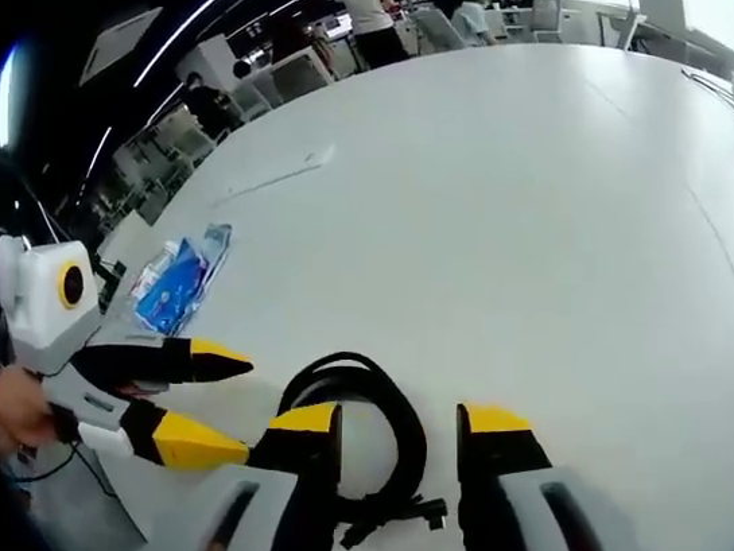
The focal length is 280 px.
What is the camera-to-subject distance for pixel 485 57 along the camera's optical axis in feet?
1.717

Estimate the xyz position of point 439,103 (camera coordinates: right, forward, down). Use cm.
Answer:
(11.5, 39.8, -28.8)

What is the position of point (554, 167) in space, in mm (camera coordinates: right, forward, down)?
(185, 224, -110)

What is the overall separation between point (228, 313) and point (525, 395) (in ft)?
0.958

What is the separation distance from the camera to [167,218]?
0.693 metres

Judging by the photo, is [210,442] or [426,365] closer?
[210,442]

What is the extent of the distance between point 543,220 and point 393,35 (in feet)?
8.978

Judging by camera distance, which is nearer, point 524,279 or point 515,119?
point 524,279

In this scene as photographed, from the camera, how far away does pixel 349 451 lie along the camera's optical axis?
157mm

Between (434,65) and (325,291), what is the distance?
683mm

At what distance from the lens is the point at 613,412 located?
102 mm

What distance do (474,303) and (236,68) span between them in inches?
137.81

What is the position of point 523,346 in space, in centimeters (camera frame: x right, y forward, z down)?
(9.6, 15.3, 4.5)

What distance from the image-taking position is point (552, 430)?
116 mm

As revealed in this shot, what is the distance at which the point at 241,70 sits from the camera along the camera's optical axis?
2.301m

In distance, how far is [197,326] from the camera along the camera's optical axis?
0.302 m

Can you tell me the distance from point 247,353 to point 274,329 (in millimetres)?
37

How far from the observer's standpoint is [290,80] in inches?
52.01

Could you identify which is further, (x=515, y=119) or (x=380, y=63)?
(x=380, y=63)

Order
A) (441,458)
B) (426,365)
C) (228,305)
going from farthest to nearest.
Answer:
(228,305), (426,365), (441,458)

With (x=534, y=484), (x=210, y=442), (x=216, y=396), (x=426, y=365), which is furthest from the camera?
(x=216, y=396)

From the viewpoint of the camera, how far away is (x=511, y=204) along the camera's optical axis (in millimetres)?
221

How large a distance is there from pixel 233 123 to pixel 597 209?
12.058 feet
